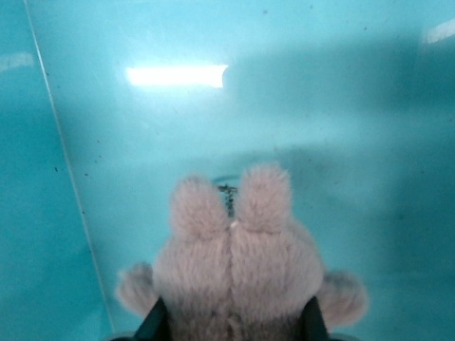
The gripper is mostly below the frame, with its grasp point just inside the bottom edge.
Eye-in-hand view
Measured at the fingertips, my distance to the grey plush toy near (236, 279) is 3.8 cm.
